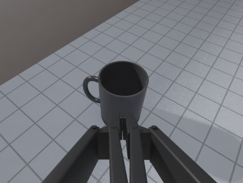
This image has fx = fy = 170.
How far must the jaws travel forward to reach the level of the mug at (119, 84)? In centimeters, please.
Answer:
18.1
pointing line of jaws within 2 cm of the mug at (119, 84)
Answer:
Yes.
